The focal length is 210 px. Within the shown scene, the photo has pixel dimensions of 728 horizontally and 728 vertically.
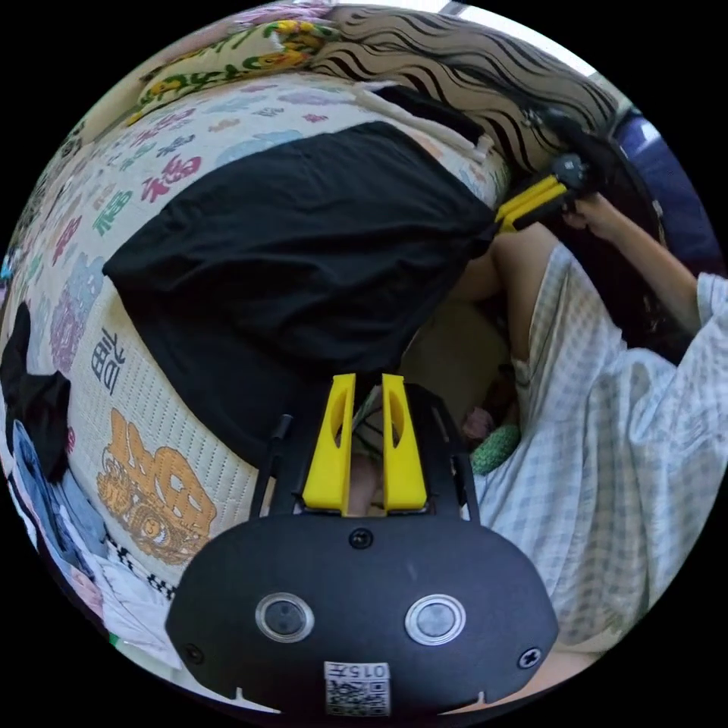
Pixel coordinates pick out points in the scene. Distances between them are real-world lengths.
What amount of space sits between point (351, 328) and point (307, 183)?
0.202 metres

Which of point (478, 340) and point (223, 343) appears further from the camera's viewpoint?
point (478, 340)

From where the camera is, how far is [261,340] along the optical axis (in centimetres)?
17.7

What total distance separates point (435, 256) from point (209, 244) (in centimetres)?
26.8

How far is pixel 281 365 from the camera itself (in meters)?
0.187

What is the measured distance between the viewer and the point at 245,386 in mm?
177

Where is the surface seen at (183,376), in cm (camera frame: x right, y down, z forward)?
(-17.9, 0.5, 16.0)

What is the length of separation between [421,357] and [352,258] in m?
0.686

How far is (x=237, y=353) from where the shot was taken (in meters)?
0.175

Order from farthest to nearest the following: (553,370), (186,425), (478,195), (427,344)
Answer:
(427,344), (478,195), (553,370), (186,425)

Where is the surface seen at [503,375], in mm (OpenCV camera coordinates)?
(647, 20, 894)

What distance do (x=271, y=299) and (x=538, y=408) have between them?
1.184 ft

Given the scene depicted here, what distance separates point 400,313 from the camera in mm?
233

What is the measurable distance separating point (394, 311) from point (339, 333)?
2.75 inches

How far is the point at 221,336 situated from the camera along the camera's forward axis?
0.170 meters

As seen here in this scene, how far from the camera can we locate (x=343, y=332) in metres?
0.204

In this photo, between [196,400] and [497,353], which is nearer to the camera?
[196,400]

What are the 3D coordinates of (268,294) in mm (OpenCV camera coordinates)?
(-92, -71, 177)

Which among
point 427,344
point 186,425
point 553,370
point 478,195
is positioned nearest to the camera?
point 186,425

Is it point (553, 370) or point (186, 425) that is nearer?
point (186, 425)

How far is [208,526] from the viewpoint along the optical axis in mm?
161

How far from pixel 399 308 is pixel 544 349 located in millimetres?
227

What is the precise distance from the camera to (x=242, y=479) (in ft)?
0.585
